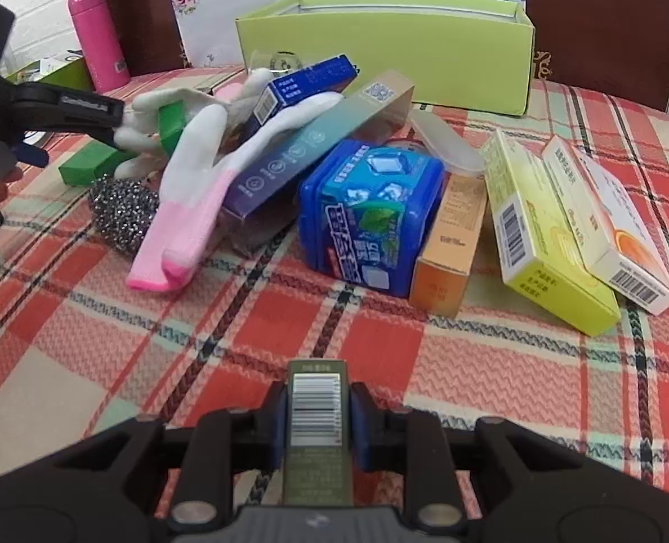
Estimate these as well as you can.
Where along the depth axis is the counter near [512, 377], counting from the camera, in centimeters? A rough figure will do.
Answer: 17 centimeters
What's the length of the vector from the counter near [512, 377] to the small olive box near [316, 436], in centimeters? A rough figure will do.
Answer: 10 centimeters
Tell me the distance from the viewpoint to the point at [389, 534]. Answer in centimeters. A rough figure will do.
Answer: 5 centimeters
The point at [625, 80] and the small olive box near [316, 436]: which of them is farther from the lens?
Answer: the point at [625, 80]
